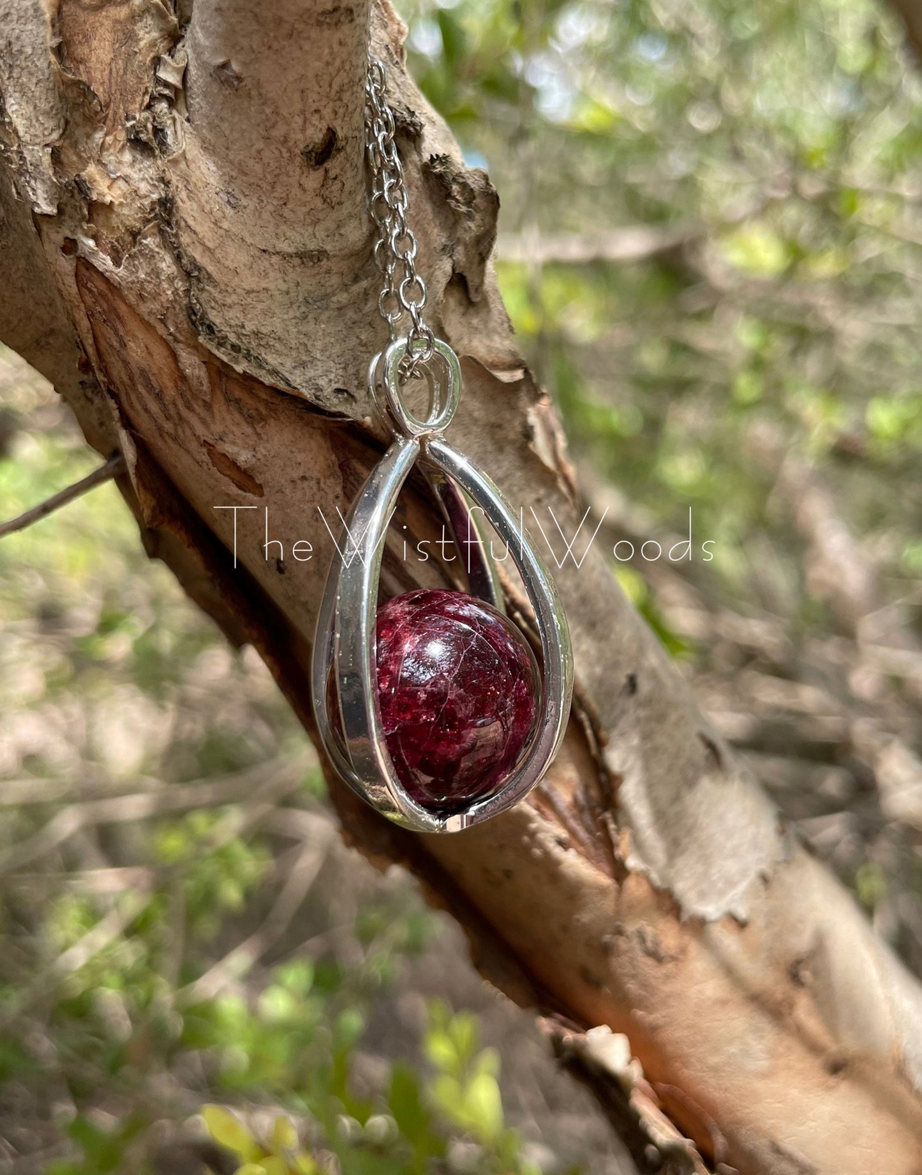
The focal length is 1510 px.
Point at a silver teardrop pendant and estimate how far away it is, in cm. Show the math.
Pixel: (361, 598)
Edges: (413, 345), (427, 831)
Size in pixels = √((427 − 413)² + (831 − 345)²) = 486 px
Real size ≈ 3.6 cm
Distance from the camera = focal length × real size / size in pixels = 1510 × 3.6 / 486 = 11.2 cm
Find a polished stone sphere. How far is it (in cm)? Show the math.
Pixel: (453, 696)
Edges: (442, 592), (465, 804)
Size in pixels = √((465 − 442)² + (804 − 592)²) = 213 px
Real size ≈ 1.6 cm
Distance from the camera = focal length × real size / size in pixels = 1510 × 1.6 / 213 = 11.3 cm
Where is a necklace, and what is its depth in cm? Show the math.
Pixel: (429, 652)
Edges: (382, 65), (452, 829)
Size in pixels = √((452 − 382)² + (829 − 65)²) = 767 px
Real size ≈ 5.8 cm
Distance from the camera = focal length × real size / size in pixels = 1510 × 5.8 / 767 = 11.4 cm
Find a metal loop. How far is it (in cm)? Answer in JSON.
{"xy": [435, 379], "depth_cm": 11.7}
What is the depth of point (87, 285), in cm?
10.6
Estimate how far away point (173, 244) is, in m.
0.105
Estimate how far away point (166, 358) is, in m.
0.107
